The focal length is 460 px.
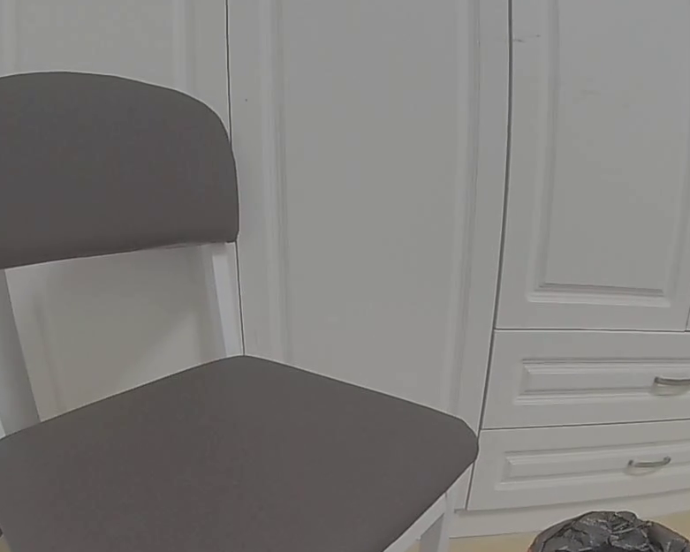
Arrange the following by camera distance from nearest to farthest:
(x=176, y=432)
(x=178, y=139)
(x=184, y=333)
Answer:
1. (x=176, y=432)
2. (x=178, y=139)
3. (x=184, y=333)

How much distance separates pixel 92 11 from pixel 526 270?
761 mm

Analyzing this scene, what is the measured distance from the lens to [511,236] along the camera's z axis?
0.698 m

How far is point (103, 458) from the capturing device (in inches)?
13.67

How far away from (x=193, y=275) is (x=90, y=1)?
1.463ft

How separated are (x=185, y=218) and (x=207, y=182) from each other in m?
0.059

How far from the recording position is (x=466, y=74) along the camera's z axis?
651 mm

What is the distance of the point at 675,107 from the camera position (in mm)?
673

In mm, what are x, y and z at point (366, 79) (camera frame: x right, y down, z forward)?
(31, -280, 645)

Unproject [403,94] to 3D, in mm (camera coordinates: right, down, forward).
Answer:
(83, -260, 651)

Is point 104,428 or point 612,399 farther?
point 612,399

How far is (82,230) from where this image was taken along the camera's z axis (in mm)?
454

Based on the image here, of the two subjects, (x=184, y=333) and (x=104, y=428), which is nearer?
(x=104, y=428)

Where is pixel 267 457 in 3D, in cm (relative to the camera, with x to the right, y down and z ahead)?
(-6.5, 15.0, 35.8)

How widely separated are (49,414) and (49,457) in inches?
16.83

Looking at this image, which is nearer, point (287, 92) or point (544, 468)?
point (287, 92)

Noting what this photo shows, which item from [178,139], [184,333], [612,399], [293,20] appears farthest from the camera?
[612,399]

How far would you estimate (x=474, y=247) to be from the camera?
69.7cm

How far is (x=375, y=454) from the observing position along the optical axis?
368 millimetres

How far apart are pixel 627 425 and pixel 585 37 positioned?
0.681 metres

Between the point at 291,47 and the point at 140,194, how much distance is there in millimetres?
301

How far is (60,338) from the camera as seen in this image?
0.673m

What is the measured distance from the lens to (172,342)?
68.7 cm
